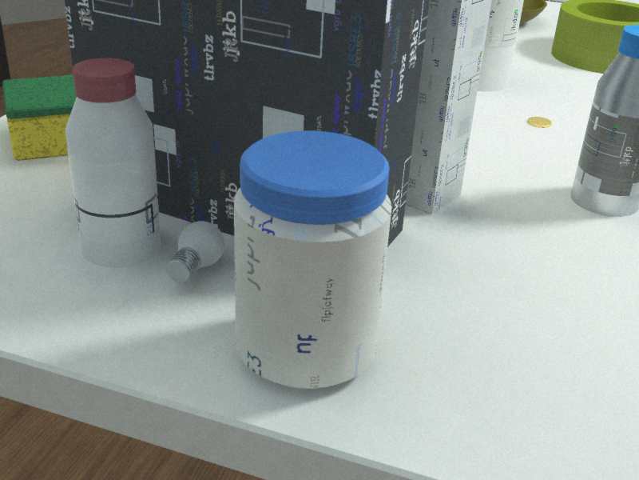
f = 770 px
(1) Give me the range from the camera to the bulb at (196, 250).
[1] 61.4 cm
[2] 40.3 cm
Solution: [2]
(2) Please determine whether the bottle at (113, 166) is closer to the camera than the jar at (310, 257).
[1] Yes
[2] No
Solution: [2]
(3) How far is the bottle at (113, 166) located from the coin at (539, 122)?
[1] 37.8 cm
[2] 56.4 cm
Solution: [1]
(4) What depth would a depth sensor at the camera report for the surface at (19, 69)?
[1] 304.4 cm
[2] 183.2 cm
Solution: [1]
